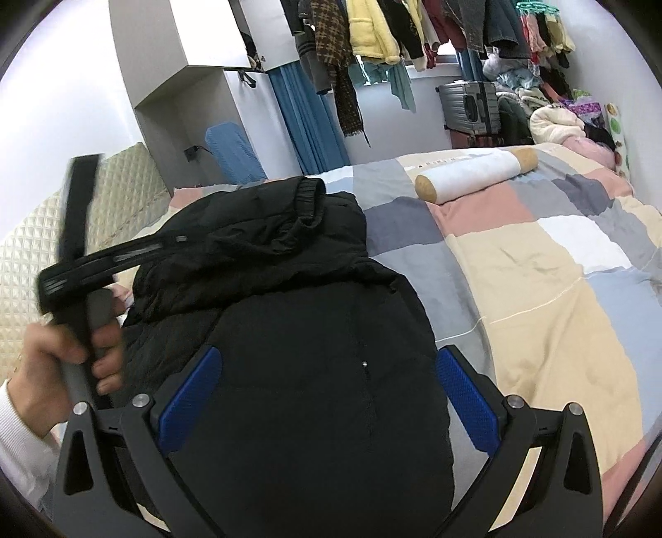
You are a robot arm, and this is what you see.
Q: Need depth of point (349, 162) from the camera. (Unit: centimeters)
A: Close to 224.0 centimeters.
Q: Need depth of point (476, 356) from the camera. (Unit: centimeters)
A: Close to 22.1 centimeters.
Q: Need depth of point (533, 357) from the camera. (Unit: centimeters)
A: Close to 19.7 centimeters.
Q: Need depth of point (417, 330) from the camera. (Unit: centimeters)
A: Close to 23.9 centimeters.
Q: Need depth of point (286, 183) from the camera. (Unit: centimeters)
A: Close to 35.8 centimeters.
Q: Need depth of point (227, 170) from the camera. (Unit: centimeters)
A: Close to 114.5 centimeters.
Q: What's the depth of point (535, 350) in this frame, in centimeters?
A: It's roughly 20.2 centimeters from the lens.
